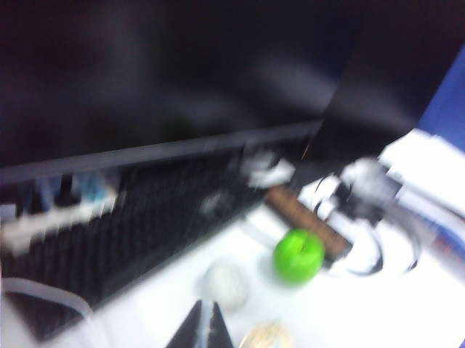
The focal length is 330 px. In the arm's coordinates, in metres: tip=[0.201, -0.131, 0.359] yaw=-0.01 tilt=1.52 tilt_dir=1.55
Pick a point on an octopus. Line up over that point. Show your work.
Octopus: pixel (225, 283)
Where the gripper would land: below the picture
Error right in the picture ≈ 0.044 m
Error up in the picture ≈ 0.257 m
Picture right, in the arm's axes = (cos(yaw), sin(yaw)) = (cos(-0.01), sin(-0.01)) = (1.000, -0.010)
Picture up, in the arm's axes = (-sin(yaw), cos(yaw)) = (0.010, 1.000)
Move = error right × picture right + error up × picture up = 0.044 × (1.000, -0.010) + 0.257 × (0.010, 1.000) = (0.047, 0.257) m
Target = tip + move = (0.201, -0.131) + (0.047, 0.257) = (0.248, 0.126) m
Distance to move = √(0.047² + 0.257²) = 0.261 m
Lined up before moving (within 0.02 m)? 0.261 ≥ 0.02, so no
